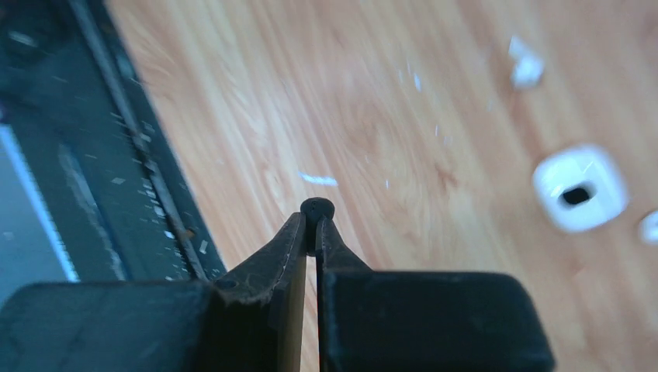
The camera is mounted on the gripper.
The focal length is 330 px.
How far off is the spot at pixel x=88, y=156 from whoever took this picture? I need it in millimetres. 314
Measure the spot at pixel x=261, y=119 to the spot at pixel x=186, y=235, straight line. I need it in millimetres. 130
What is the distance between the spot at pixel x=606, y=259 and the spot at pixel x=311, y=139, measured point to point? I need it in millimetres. 232
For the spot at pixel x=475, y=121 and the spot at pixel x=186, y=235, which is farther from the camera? spot at pixel x=186, y=235
